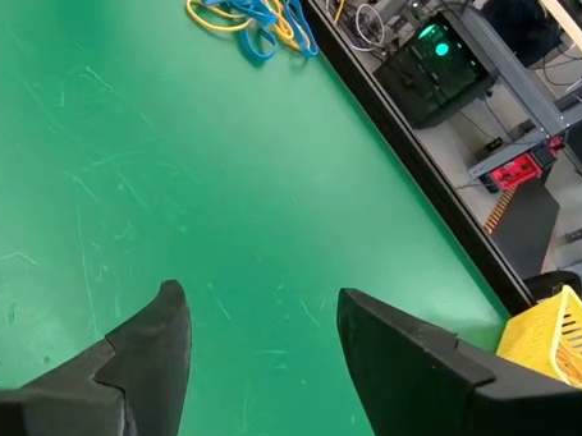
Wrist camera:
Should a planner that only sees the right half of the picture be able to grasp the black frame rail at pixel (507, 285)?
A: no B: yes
B
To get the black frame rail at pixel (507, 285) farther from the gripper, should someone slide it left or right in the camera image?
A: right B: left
A
